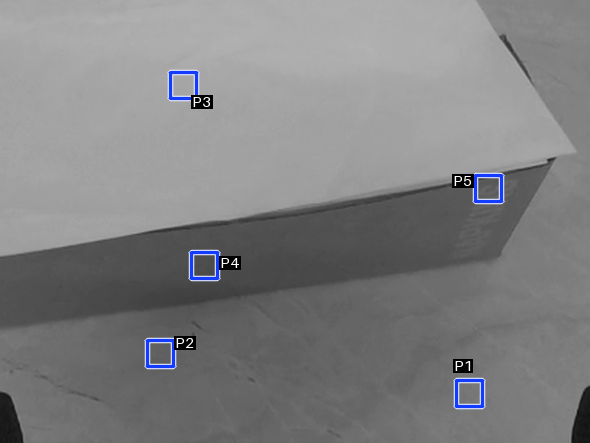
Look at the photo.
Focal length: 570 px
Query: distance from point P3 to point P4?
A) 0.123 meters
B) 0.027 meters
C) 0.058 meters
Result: C
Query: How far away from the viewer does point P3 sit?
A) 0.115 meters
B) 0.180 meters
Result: B
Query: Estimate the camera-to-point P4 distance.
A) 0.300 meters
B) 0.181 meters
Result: B
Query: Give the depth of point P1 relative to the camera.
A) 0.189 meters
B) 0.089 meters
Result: A
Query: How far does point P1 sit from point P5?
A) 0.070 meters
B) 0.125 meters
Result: A
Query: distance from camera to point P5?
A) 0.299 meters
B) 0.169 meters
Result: B
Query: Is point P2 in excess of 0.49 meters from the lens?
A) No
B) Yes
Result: A
